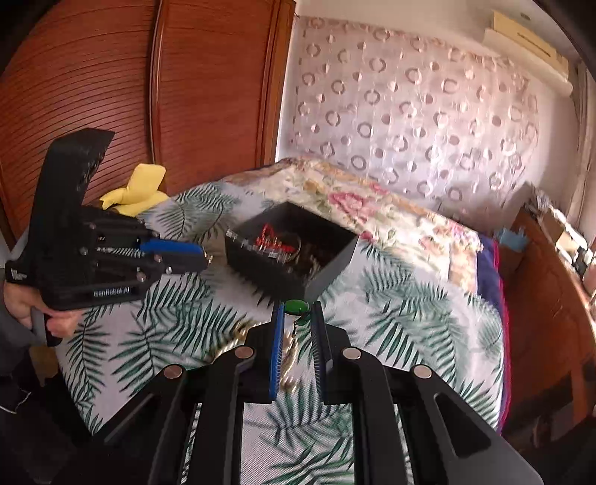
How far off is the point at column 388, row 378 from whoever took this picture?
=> It's about 6.7 centimeters away.
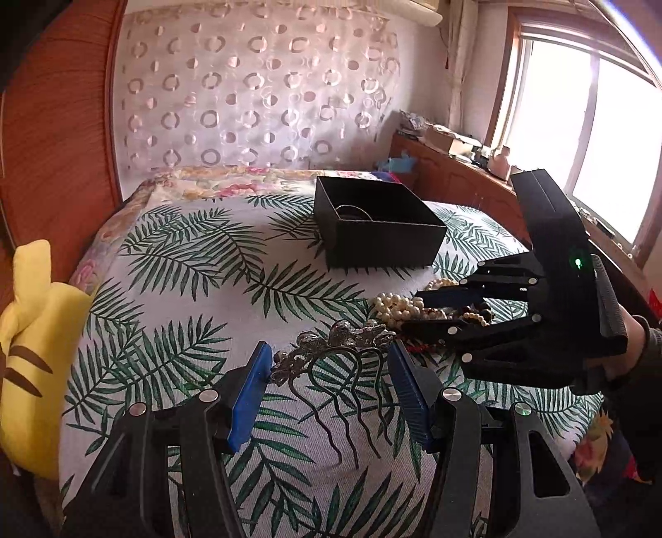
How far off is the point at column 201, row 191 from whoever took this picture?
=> It's about 101.4 centimeters away.
